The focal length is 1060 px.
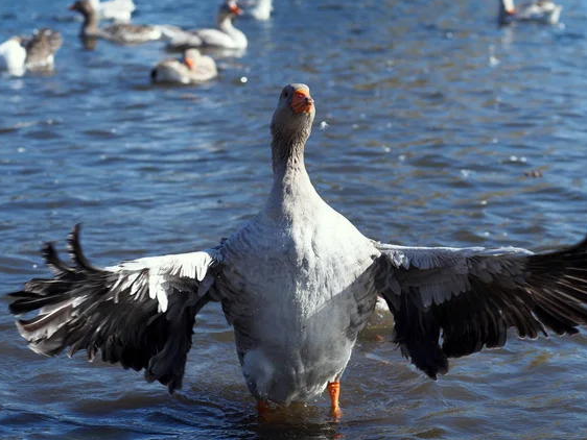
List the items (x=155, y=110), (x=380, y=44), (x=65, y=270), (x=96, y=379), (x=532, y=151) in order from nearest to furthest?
(x=65, y=270) → (x=96, y=379) → (x=532, y=151) → (x=155, y=110) → (x=380, y=44)

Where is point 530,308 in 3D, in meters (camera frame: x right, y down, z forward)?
(1.36, 0.51, 6.08)

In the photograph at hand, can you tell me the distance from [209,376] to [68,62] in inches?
498

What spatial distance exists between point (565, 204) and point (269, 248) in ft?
18.1

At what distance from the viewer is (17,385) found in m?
7.38

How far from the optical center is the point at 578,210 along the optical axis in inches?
414

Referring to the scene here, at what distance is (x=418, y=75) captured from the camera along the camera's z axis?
16.7 meters

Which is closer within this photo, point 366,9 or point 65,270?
point 65,270

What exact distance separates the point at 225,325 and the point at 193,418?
4.56 ft

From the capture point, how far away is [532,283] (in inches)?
234

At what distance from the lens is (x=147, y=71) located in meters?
18.3

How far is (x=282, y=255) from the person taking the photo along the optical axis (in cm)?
601

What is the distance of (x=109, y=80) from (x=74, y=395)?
1067cm

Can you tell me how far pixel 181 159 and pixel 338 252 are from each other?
672cm

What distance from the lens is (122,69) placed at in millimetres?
18509

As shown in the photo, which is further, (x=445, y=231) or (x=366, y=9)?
(x=366, y=9)

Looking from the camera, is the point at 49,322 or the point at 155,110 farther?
the point at 155,110

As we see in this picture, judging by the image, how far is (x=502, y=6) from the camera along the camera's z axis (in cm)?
2201

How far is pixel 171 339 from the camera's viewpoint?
253 inches

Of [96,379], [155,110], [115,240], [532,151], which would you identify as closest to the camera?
[96,379]

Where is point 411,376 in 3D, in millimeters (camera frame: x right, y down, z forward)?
(851, 1138, 7648)

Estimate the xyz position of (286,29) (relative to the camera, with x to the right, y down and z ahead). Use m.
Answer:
(-0.14, -3.90, 21.58)

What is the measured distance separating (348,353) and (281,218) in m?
1.05
